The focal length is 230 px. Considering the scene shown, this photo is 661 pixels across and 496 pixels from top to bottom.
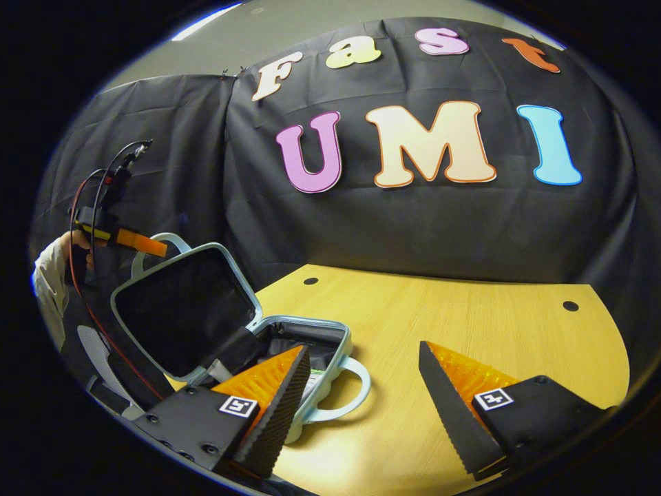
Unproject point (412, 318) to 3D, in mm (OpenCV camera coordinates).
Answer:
(197, 198, 489)

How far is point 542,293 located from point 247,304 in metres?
0.83

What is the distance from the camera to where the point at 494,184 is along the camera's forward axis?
0.47m

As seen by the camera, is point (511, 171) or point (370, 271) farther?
point (370, 271)

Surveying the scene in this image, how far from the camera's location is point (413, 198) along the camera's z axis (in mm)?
604

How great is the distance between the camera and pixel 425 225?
24.23 inches

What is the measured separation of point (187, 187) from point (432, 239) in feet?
3.22

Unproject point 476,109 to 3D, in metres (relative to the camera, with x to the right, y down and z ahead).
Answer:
(0.408, -0.477, 0.419)

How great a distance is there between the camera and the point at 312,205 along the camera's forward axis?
772 mm

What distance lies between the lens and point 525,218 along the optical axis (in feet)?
1.48

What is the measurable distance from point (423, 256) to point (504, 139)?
504mm

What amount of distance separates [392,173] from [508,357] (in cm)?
62.3

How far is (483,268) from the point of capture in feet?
1.85

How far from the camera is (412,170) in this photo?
22.65 inches

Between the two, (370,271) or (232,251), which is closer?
(370,271)

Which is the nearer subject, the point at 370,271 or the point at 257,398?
the point at 257,398

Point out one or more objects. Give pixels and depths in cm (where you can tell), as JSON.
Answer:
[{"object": "wooden table", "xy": [471, 324], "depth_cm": 41.2}, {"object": "looped carry handle", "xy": [350, 393], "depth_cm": 30.5}, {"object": "suitcase", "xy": [223, 324], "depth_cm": 42.1}, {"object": "light sleeve", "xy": [51, 275]}]

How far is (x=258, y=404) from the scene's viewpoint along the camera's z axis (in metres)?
0.07
